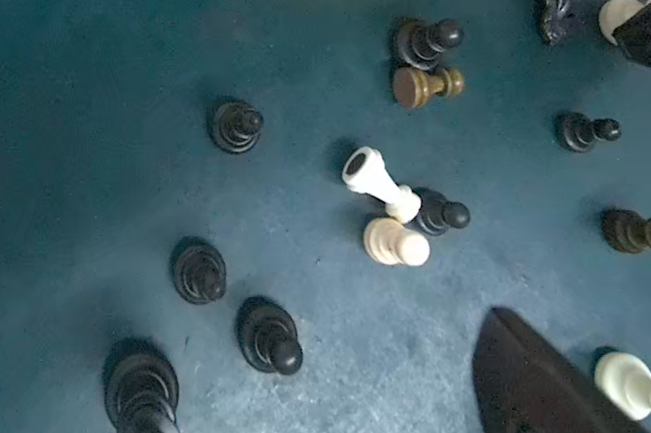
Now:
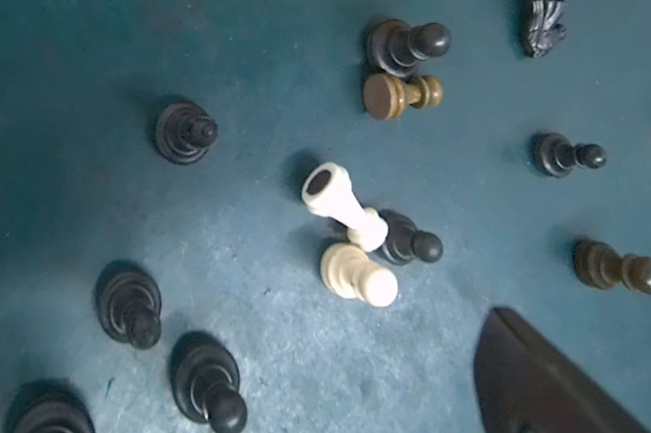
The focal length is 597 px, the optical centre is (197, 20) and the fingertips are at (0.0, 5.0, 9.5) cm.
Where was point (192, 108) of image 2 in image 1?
[242, 106]
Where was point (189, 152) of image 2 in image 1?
[241, 142]
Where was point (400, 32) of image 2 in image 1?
[420, 30]
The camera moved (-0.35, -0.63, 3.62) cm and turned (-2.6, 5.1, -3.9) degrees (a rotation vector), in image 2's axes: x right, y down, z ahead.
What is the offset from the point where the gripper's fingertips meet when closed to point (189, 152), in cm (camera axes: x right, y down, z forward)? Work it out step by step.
Match in image 1: (241, 142)
Lens distortion: small
Corrected for the turn = (241, 142) rotated by (2.6, -5.1, 3.9) degrees = (180, 115)
Parallax in y = 115 - 152 = -37 px
Pixels from centre = 115 - 20 = 95 px
Depth = (focal length · move down - pixels from centre · move ahead) / parallax = (597 · (-0.63) - 95 · 3.62) / (-37) = (-376.11 - 343.9) / (-37) = -720.01 / (-37) = 19.5 cm
Right of the camera ≈ -0.3 cm
Down from the camera ≈ 4.0 cm
From the fingertips = (right, down, depth) - fingertips = (-0.3, 4.0, 19.5) - (0.0, 5.0, 9.5) = (-0.3, -1.0, 10.0) cm
Is that point where the fingertips would close? no
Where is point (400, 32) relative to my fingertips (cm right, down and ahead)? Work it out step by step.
Match in image 1: (420, 30)
Lens distortion: small
Corrected for the turn = (420, 30) rotated by (2.6, -5.1, 3.9) degrees = (361, 16)
Parallax in x = 361 - 400 = -39 px
Pixels from centre = 361 - 197 = 164 px
Depth = (focal length · move right - pixels from centre · move ahead) / parallax = (597 · (-0.35) - 164 · 3.62) / (-39) = (-208.95 - 593.68) / (-39) = -802.63 / (-39) = 20.6 cm
Right of the camera = (x - centre x) · depth / focal length = (400 - 197) · 20.6 / 597 = 7.0 cm
Down from the camera = (y - centre y) · depth / focal length = (32 - 20) · 20.6 / 597 = 0.4 cm
From the fingertips = (right, down, depth) - fingertips = (7.0, 0.4, 20.6) - (0.0, 5.0, 9.5) = (7.0, -4.6, 11.1) cm
Is that point where the fingertips would close? no
